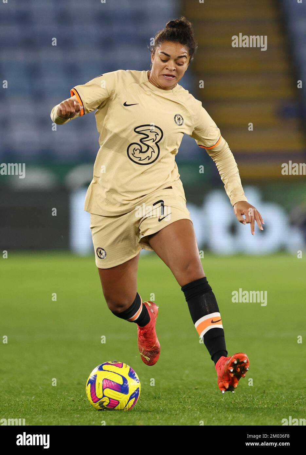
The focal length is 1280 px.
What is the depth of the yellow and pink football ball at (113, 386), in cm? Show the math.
Opposite edges: (85, 386), (140, 386)
Real span ≈ 28.6 cm
Span in pixels = 140 - 85 = 55 px
Depth = focal length * real span / span in pixels = 1280 * 28.6 / 55 = 665.6 cm
